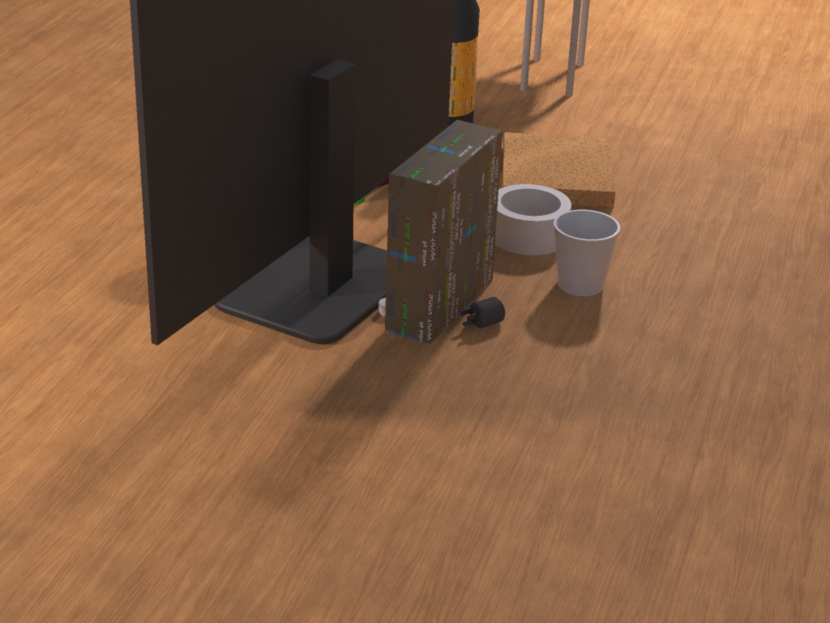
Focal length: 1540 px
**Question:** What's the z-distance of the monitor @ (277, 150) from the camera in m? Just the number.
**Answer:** 1.65

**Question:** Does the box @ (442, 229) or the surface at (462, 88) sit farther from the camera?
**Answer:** surface at (462, 88)

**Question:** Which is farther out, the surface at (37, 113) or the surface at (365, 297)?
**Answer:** surface at (37, 113)

